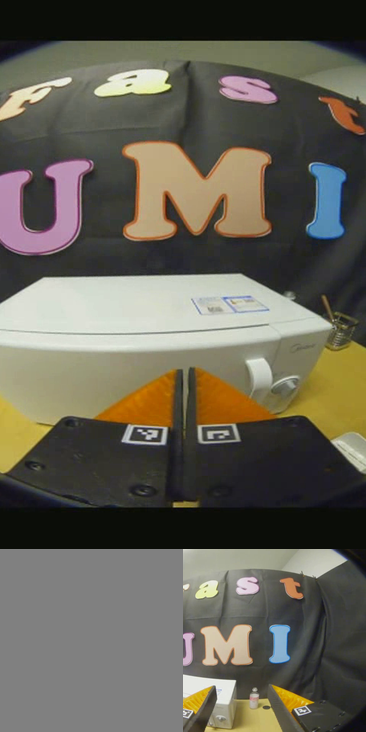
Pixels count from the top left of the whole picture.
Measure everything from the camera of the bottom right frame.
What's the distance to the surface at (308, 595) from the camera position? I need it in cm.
About 77.8cm from the camera.
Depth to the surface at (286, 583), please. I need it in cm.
It's 76.1cm away.
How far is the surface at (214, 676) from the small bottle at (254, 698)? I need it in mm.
Somewhere around 334mm.
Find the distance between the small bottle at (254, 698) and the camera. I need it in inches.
About 20.0in from the camera.
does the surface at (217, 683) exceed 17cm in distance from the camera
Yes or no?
Yes
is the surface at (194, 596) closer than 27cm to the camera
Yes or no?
No
